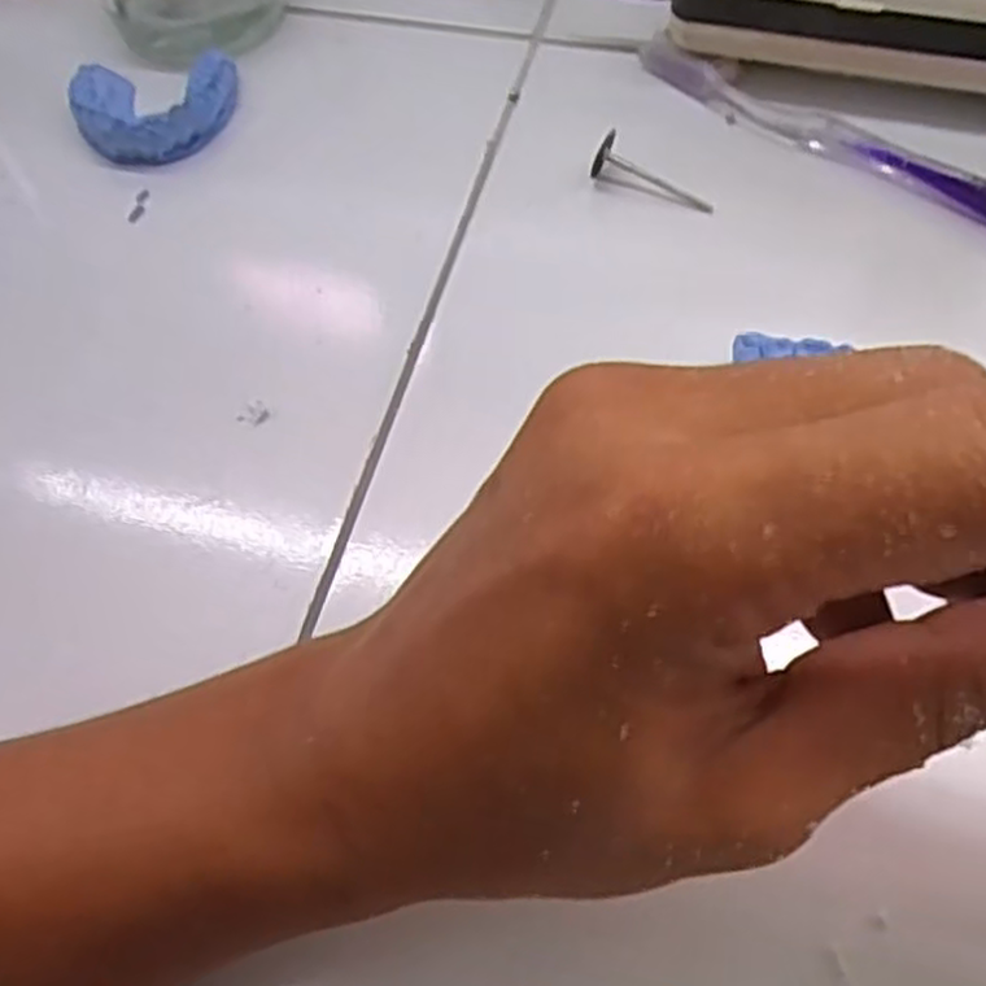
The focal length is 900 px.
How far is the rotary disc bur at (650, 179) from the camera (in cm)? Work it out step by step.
Endpoints: (606, 132), (710, 214)
Real size ≈ 4.7 cm
Size in pixels = √((710 − 606)² + (214 − 132)²) = 132 px
Depth = focal length × real size ÷ size in pixels = 900 × 4.7 ÷ 132 = 32.0 cm
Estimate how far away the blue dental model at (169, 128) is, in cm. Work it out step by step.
Endpoints: (70, 110), (238, 93)
Real size ≈ 6.6 cm
Size in pixels = √((238 − 70)² + (110 − 93)²) = 169 px
Depth = focal length × real size ÷ size in pixels = 900 × 6.6 ÷ 169 = 35.1 cm
